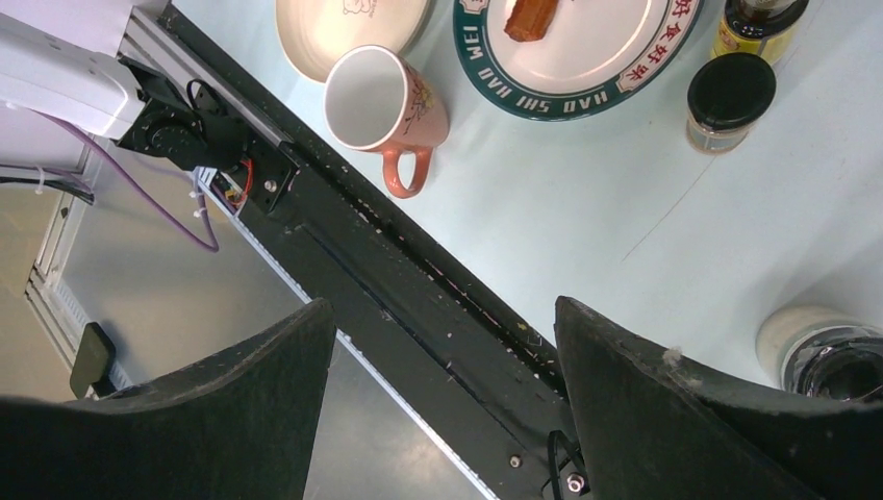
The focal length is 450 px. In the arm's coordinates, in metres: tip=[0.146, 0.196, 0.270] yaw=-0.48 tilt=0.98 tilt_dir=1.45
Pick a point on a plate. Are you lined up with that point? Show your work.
Plate: pixel (559, 77)
Going straight down, the gripper lands at: (585, 273)
Gap right in the picture ≈ -0.017 m
Gap up in the picture ≈ 0.166 m
Picture right, in the arm's axes = (cos(yaw), sin(yaw)) = (cos(-0.48), sin(-0.48)) = (0.887, -0.462)
Picture up, in the arm's axes = (-sin(yaw), cos(yaw)) = (0.462, 0.887)
Move = gap right * picture right + gap up * picture up = -0.017 * (0.887, -0.462) + 0.166 * (0.462, 0.887) = (0.062, 0.155) m
New position = tip + move = (0.146, 0.196) + (0.062, 0.155) = (0.208, 0.351) m
Distance to move = sqrt(0.062^2 + 0.155^2) = 0.167 m
Lined up (within 0.02 m)? 0.167 >= 0.02, so no
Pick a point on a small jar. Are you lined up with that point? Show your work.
Small jar: pixel (731, 93)
Going straight down, the gripper lands at: (585, 273)
Gap right in the picture ≈ 0.097 m
Gap up in the picture ≈ 0.104 m
Picture right, in the arm's axes = (cos(yaw), sin(yaw)) = (cos(-0.48), sin(-0.48)) = (0.887, -0.462)
Picture up, in the arm's axes = (-sin(yaw), cos(yaw)) = (0.462, 0.887)
Move = gap right * picture right + gap up * picture up = 0.097 * (0.887, -0.462) + 0.104 * (0.462, 0.887) = (0.134, 0.047) m
New position = tip + move = (0.146, 0.196) + (0.134, 0.047) = (0.280, 0.243) m
Distance to move = sqrt(0.134^2 + 0.047^2) = 0.142 m
Lined up (within 0.02 m)? 0.142 >= 0.02, so no
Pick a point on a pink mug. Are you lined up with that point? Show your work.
Pink mug: pixel (384, 109)
Going straight down, the gripper lands at: (585, 273)
Gap right in the picture ≈ -0.157 m
Gap up in the picture ≈ 0.143 m
Picture right, in the arm's axes = (cos(yaw), sin(yaw)) = (cos(-0.48), sin(-0.48)) = (0.887, -0.462)
Picture up, in the arm's axes = (-sin(yaw), cos(yaw)) = (0.462, 0.887)
Move = gap right * picture right + gap up * picture up = -0.157 * (0.887, -0.462) + 0.143 * (0.462, 0.887) = (-0.073, 0.199) m
New position = tip + move = (0.146, 0.196) + (-0.073, 0.199) = (0.073, 0.395) m
Distance to move = sqrt((-0.073)^2 + 0.199^2) = 0.212 m
Lined up (within 0.02 m)? 0.212 >= 0.02, so no
